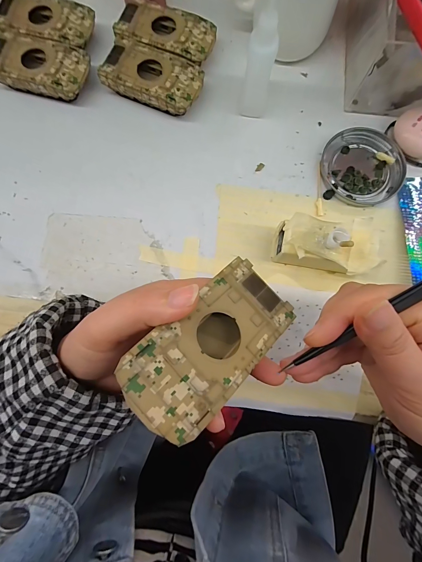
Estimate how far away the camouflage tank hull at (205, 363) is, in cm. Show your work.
Edges: (137, 417), (272, 289)
Actual span ≈ 10.1 cm
Apparent span = √((272 − 137)² + (417 − 289)²) = 186 px
Focal length ≈ 270 px
Distance = focal length × actual span / apparent span = 270 × 10.1 / 186 = 14.7 cm
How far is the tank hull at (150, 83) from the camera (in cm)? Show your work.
Edges: (105, 60), (198, 95)
Actual span ≈ 10.1 cm
Apparent span = √((198 − 105)² + (95 − 60)²) = 99 px
Distance = focal length × actual span / apparent span = 270 × 10.1 / 99 = 27.5 cm
